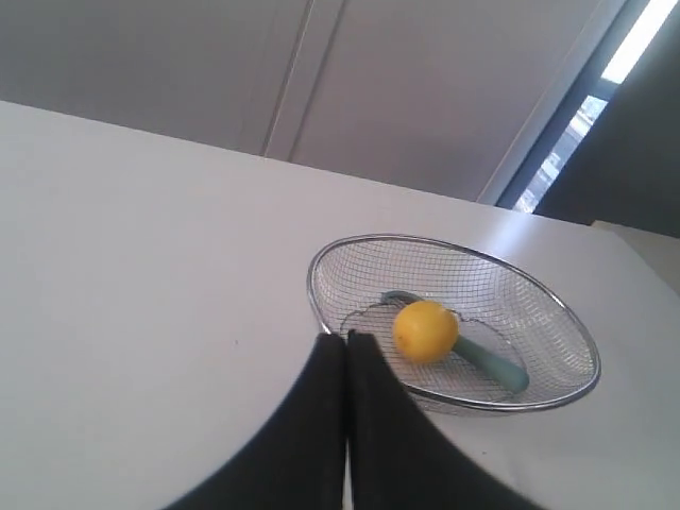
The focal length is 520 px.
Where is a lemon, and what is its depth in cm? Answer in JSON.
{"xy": [426, 328], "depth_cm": 45.8}
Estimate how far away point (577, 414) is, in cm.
52.7
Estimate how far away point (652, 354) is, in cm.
68.3
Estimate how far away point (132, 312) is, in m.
0.431
